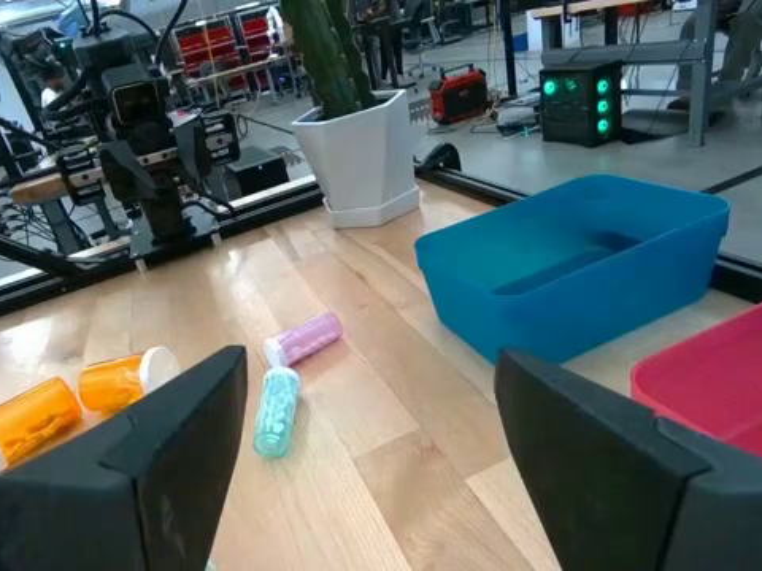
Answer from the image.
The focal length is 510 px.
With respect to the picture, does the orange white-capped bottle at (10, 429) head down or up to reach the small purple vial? up
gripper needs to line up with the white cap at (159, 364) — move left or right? left
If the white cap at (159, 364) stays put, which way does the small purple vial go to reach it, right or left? left
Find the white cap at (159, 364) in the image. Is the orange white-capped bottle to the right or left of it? left
